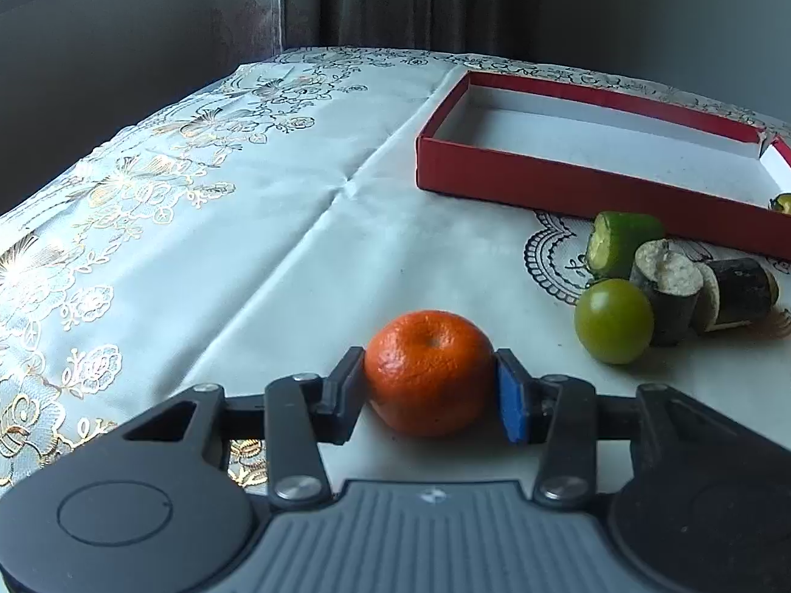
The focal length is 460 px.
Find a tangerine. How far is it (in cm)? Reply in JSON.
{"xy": [430, 368], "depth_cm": 12.6}
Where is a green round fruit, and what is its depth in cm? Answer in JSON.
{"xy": [612, 316], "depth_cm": 16.3}
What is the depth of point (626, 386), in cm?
16.4
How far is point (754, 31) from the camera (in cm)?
85.0
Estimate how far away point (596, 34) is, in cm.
112.5
